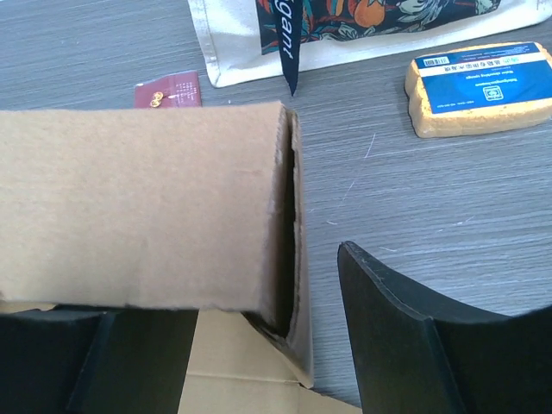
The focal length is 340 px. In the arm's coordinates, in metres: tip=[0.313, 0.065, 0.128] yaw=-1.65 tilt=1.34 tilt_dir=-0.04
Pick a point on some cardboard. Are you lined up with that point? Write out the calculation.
Cardboard: pixel (169, 209)
Spot straight below the gripper: (271, 247)
Gap right in the picture ~ -0.012 m
Gap up in the picture ~ -0.017 m (as if seen from straight overhead; perspective puts the point's pixel above the landing spot)
Picture right, in the arm's axes = (cos(yaw), sin(yaw)) = (cos(-1.65), sin(-1.65)) = (-0.079, -0.997)
Picture up, in the arm's axes = (-sin(yaw), cos(yaw)) = (0.997, -0.079)
Move = gap right * picture right + gap up * picture up = -0.012 * (-0.079, -0.997) + (-0.017) * (0.997, -0.079) = (-0.016, 0.013) m
Target = tip + move = (0.313, 0.065) + (-0.016, 0.013) = (0.297, 0.078) m
Length of the move = sqrt((-0.016)**2 + 0.013**2) = 0.021 m
Lined up (within 0.02 m)? 0.021 >= 0.02, so no
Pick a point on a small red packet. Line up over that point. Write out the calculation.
Small red packet: pixel (177, 90)
Spot straight below the gripper: (271, 247)
Gap right in the picture ~ -0.119 m
Gap up in the picture ~ 0.213 m
Picture right, in the arm's axes = (cos(yaw), sin(yaw)) = (cos(-1.65), sin(-1.65)) = (-0.079, -0.997)
Picture up, in the arm's axes = (-sin(yaw), cos(yaw)) = (0.997, -0.079)
Move = gap right * picture right + gap up * picture up = -0.119 * (-0.079, -0.997) + 0.213 * (0.997, -0.079) = (0.222, 0.102) m
Target = tip + move = (0.313, 0.065) + (0.222, 0.102) = (0.535, 0.167) m
Length of the move = sqrt(0.222**2 + 0.102**2) = 0.244 m
Already lined up (within 0.02 m)? 0.244 >= 0.02, so no
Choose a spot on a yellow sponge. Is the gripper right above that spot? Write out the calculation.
Yellow sponge: pixel (489, 88)
Spot straight below the gripper: (271, 247)
Gap right in the picture ~ 0.161 m
Gap up in the picture ~ 0.154 m
Picture right, in the arm's axes = (cos(yaw), sin(yaw)) = (cos(-1.65), sin(-1.65)) = (-0.079, -0.997)
Picture up, in the arm's axes = (-sin(yaw), cos(yaw)) = (0.997, -0.079)
Move = gap right * picture right + gap up * picture up = 0.161 * (-0.079, -0.997) + 0.154 * (0.997, -0.079) = (0.141, -0.173) m
Target = tip + move = (0.313, 0.065) + (0.141, -0.173) = (0.454, -0.108) m
Length of the move = sqrt(0.141**2 + (-0.173)**2) = 0.223 m
Lined up (within 0.02 m)? 0.223 >= 0.02, so no
